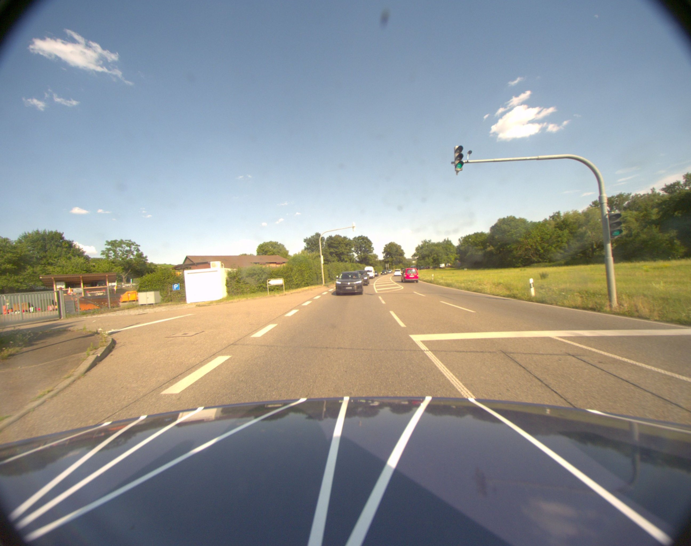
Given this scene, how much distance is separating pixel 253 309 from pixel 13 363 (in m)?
7.82

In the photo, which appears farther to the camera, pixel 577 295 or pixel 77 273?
pixel 77 273

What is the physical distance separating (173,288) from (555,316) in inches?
1041

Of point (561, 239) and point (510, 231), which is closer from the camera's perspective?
point (561, 239)

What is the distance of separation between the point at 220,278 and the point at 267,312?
12.7m

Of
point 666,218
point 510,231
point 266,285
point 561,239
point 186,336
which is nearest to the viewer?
point 186,336

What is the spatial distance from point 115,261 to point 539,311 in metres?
78.3

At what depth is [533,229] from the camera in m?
68.8

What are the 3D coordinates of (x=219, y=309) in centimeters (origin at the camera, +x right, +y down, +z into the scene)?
(-778, 203, 1478)

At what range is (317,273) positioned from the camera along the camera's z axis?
29806 mm

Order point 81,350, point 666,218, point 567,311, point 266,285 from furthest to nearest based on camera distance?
1. point 666,218
2. point 266,285
3. point 567,311
4. point 81,350

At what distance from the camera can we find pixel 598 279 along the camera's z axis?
44.1 ft

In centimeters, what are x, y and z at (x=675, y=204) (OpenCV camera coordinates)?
(5525, -1186, 4076)

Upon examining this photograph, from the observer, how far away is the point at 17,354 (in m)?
5.65

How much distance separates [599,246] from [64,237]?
11389cm

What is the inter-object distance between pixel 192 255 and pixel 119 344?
5203 centimetres

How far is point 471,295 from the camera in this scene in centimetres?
1507

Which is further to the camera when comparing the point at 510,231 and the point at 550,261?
the point at 510,231

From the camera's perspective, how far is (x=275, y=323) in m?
8.55

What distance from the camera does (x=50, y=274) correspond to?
41.7 metres

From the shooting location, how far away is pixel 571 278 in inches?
600

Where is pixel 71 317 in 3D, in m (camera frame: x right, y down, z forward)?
(-19.02, 2.88, 16.78)

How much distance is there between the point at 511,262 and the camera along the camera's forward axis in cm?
7700
